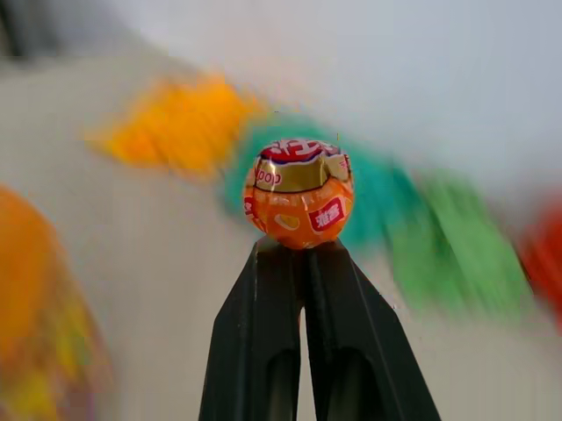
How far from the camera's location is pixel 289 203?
0.235ft

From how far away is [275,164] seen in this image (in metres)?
0.08

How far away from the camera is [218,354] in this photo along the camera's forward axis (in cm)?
6.1

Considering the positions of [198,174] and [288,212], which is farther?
[198,174]

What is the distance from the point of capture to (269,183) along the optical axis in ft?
0.25

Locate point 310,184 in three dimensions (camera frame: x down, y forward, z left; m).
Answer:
(-0.005, 0.072, -0.007)

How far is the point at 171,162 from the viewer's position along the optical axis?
1.568 feet

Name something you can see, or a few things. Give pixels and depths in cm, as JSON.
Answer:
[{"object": "orange lollipop", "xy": [299, 194], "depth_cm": 7.1}]

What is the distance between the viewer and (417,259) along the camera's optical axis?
0.43 m

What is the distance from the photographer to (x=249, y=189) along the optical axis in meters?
0.08

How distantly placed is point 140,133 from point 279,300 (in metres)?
0.51

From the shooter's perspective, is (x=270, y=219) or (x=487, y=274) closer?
(x=270, y=219)

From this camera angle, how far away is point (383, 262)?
43.0 cm

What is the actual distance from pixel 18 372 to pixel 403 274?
0.38 metres

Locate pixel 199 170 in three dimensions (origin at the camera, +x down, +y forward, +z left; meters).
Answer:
(-0.054, 0.472, 0.104)

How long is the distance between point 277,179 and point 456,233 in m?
0.46

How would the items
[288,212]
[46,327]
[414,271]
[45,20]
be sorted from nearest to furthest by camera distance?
[288,212], [46,327], [414,271], [45,20]

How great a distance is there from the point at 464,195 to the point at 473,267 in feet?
0.41
